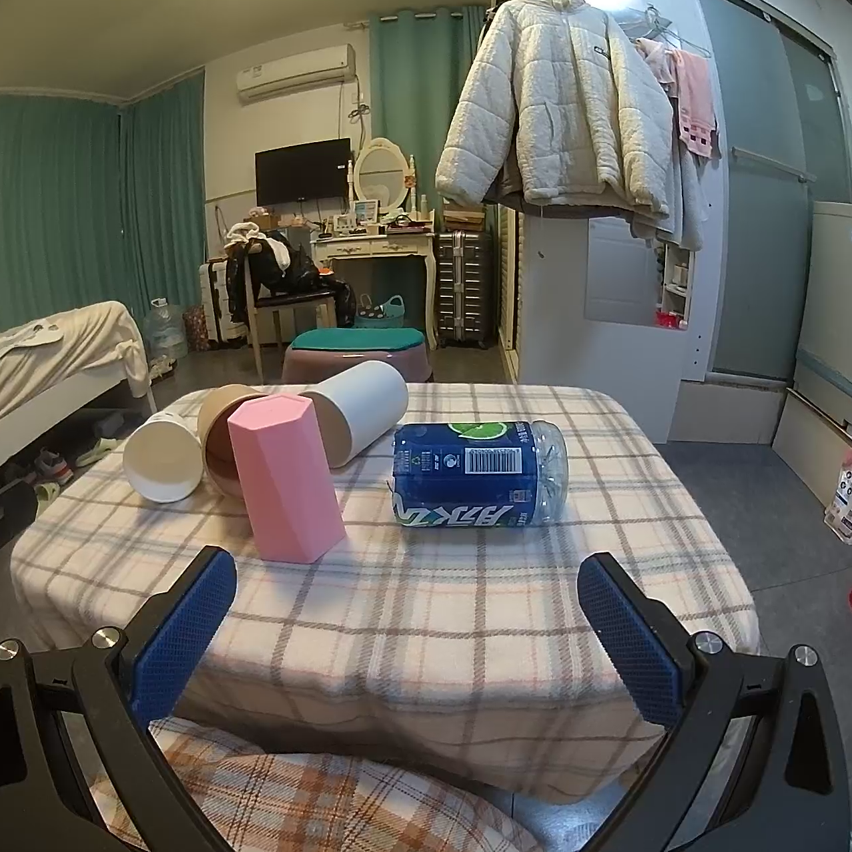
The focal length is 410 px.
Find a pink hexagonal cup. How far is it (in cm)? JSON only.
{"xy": [288, 489], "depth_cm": 23.2}
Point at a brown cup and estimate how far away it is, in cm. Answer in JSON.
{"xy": [214, 432], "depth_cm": 28.2}
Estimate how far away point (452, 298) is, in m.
2.33
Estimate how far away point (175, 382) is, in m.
2.18
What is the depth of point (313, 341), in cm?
93.4
